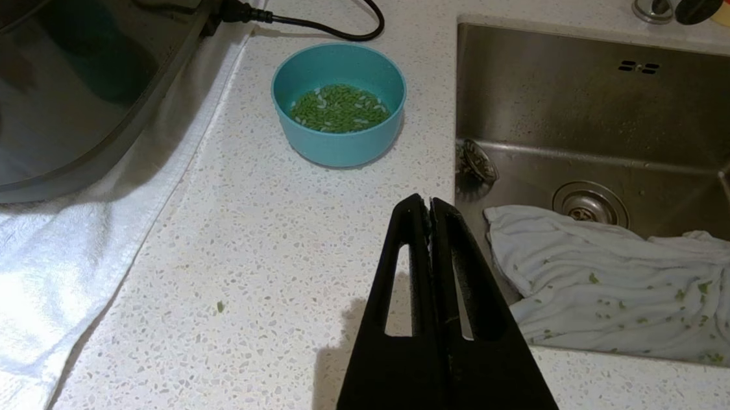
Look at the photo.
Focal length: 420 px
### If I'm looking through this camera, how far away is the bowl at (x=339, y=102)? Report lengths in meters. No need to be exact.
0.38 meters

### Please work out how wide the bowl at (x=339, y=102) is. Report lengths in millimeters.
107 millimeters

